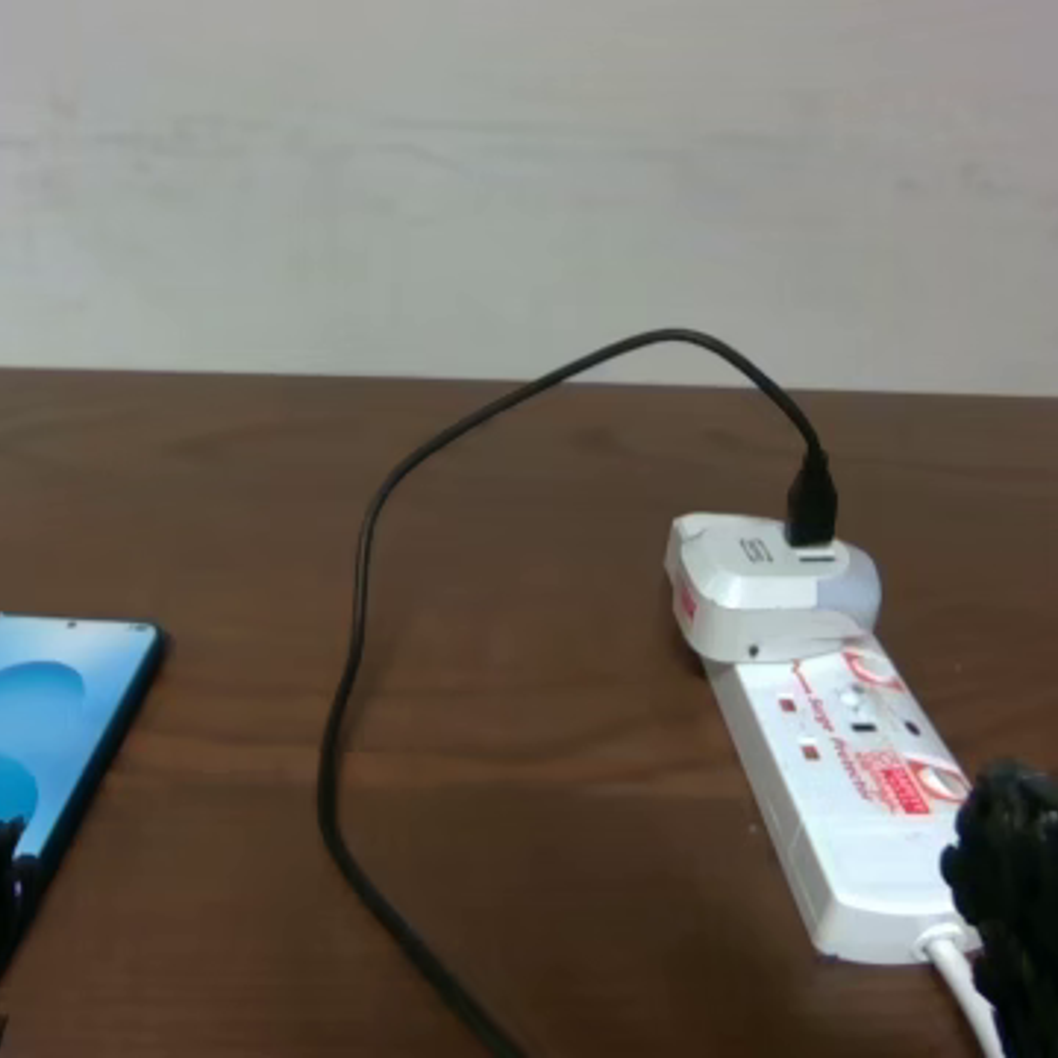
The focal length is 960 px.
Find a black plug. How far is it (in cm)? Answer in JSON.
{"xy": [815, 489], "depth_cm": 33.9}
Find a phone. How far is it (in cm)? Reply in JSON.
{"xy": [4, 745], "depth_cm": 31.2}
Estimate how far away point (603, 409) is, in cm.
57.9
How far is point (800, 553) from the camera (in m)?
0.345
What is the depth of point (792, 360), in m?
0.608
